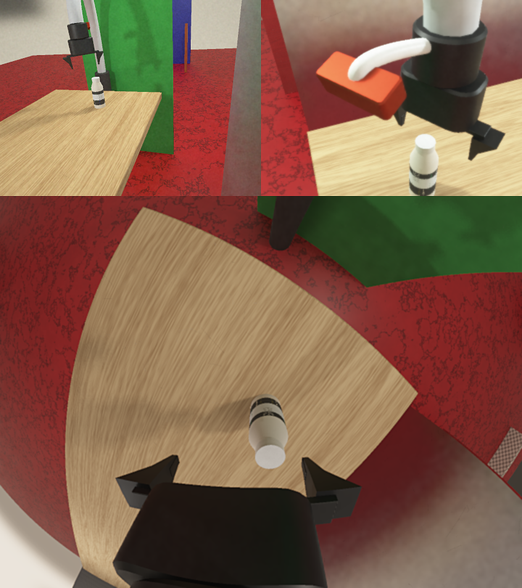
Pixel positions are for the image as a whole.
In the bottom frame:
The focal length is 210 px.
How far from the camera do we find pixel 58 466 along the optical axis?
1.14 m

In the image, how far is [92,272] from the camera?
0.72 meters

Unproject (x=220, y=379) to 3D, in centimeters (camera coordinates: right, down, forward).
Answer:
(-5.8, -1.8, 30.2)

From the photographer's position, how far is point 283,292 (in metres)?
0.26

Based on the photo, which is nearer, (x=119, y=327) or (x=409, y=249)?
(x=119, y=327)

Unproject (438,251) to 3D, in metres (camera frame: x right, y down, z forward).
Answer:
(0.417, -0.330, 0.298)

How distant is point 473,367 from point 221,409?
5.321ft

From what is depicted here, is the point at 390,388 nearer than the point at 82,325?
Yes

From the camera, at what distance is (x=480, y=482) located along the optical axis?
0.27 meters

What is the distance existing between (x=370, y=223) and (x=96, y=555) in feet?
5.32

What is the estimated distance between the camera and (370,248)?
1.652 ft

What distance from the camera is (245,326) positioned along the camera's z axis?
27.7 cm

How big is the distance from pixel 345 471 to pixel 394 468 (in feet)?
1.11

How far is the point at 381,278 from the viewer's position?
63.6 cm

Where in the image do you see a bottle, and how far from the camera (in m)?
(267, 431), 0.221 m

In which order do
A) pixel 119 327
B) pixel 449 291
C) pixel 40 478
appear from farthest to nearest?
pixel 40 478 > pixel 449 291 > pixel 119 327

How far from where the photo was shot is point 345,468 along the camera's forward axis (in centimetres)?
36.5

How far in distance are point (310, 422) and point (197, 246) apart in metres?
0.31
